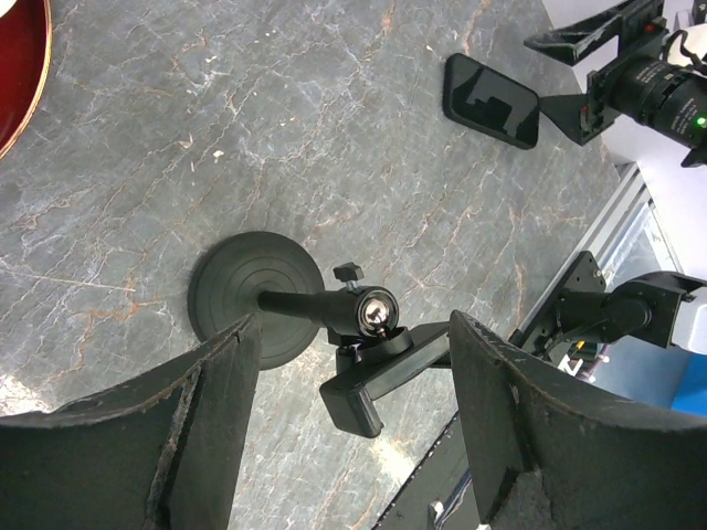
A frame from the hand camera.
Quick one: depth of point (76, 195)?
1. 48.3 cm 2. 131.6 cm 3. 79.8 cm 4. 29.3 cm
4.
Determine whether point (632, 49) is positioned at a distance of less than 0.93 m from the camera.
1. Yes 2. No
1.
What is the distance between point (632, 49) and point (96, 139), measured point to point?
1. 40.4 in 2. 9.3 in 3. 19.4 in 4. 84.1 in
3.
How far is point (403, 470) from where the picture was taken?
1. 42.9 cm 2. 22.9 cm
1.
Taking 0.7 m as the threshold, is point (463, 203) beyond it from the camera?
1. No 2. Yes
1.
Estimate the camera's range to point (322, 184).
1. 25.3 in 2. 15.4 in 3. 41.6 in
2.
